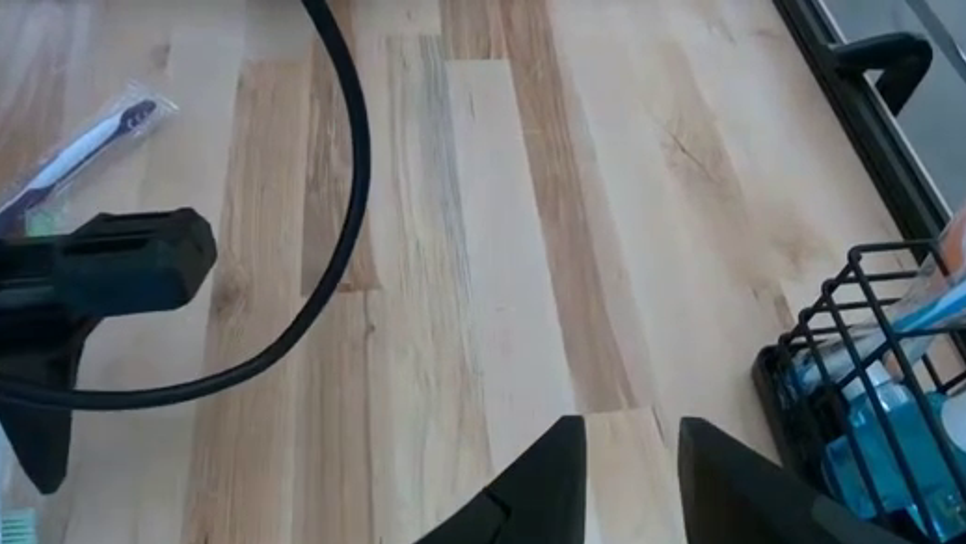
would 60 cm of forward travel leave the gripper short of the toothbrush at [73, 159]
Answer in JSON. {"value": false}
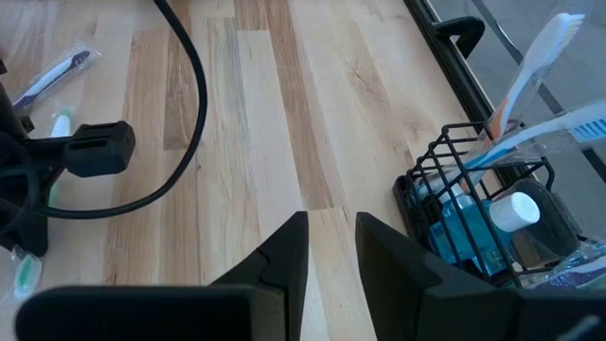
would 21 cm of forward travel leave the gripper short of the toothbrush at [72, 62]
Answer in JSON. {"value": true}
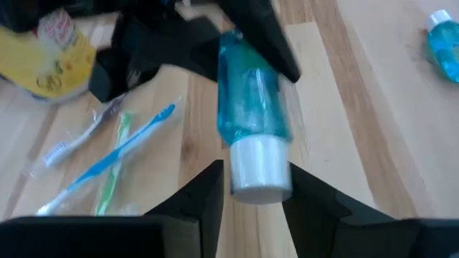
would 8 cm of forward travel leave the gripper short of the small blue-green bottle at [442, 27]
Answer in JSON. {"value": true}
